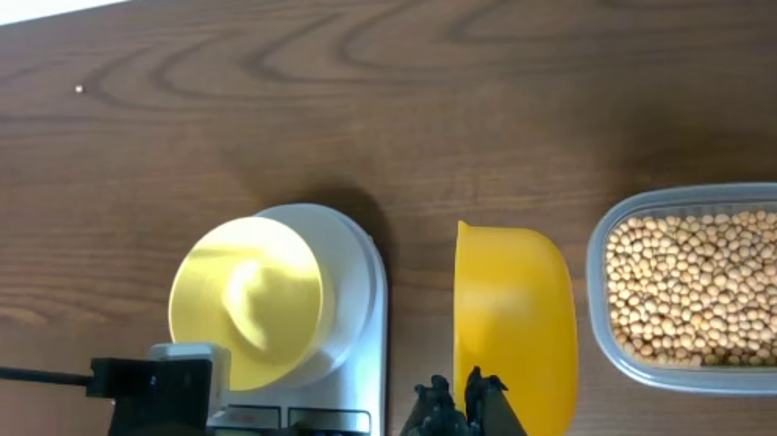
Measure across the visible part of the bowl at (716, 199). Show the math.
True size ~ 12.3 cm
Edge pixels: (744, 183), (744, 394)
Size in the image = 394 - 183 = 211 px
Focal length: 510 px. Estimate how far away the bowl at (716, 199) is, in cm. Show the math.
Distance = focal length * true size / size in the image = 510 * 12.3 / 211 = 29.7 cm
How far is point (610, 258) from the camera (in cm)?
31.9
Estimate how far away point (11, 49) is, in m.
0.58
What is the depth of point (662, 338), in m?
0.31
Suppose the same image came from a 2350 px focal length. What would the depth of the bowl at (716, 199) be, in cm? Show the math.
Distance = focal length * true size / size in the image = 2350 * 12.3 / 211 = 137.0 cm
